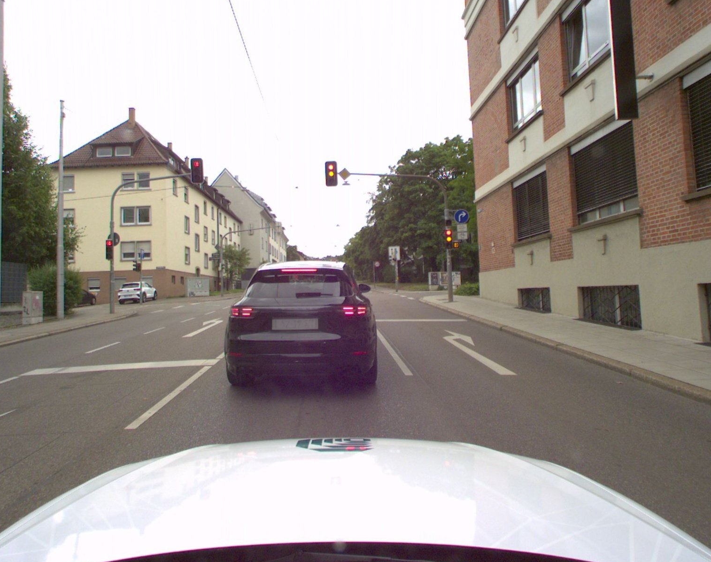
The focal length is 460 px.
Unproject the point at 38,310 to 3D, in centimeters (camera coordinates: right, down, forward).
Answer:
(-1098, 99, 1506)

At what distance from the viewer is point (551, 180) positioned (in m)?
13.5

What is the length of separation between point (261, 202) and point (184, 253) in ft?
98.9

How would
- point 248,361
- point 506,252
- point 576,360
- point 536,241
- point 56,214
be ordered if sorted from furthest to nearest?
point 56,214 → point 506,252 → point 536,241 → point 576,360 → point 248,361

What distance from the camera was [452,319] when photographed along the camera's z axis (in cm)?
1419

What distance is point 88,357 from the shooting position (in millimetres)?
8730

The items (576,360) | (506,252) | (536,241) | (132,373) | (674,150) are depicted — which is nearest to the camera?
(132,373)

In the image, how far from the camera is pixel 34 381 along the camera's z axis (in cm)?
675

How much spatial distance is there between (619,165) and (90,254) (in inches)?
1488

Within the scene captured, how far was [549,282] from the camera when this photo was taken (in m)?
13.8

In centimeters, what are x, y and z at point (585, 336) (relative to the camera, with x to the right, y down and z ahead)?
(454, 108, 943)

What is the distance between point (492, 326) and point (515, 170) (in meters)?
6.46

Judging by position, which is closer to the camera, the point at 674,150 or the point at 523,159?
the point at 674,150

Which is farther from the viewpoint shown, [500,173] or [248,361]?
[500,173]

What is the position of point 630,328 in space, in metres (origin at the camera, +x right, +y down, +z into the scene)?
(5.74, 0.96, 10.02)

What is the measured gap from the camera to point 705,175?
834 cm

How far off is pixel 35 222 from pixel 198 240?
2702 centimetres

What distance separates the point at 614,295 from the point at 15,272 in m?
21.6

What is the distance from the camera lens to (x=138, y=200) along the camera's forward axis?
120 ft

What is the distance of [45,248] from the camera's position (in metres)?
19.6

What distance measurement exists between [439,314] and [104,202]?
32319 millimetres

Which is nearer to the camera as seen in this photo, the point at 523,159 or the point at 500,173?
the point at 523,159

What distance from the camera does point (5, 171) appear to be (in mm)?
20111
